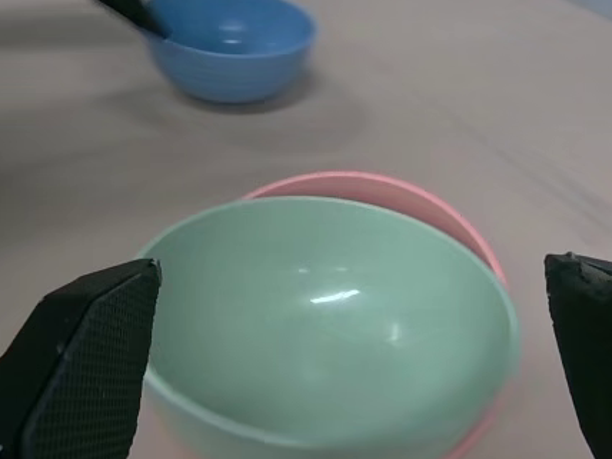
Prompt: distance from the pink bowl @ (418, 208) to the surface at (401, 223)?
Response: 0.022 metres

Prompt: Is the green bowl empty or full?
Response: It's empty.

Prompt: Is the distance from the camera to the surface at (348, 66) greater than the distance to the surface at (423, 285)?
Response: Yes

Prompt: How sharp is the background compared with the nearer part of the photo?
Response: The background is blurry, while the nearer part is somewhat clearer.

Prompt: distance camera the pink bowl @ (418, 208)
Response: 0.266 metres

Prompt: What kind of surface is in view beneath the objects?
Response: They are on a plain, pale greyish-beige surface.

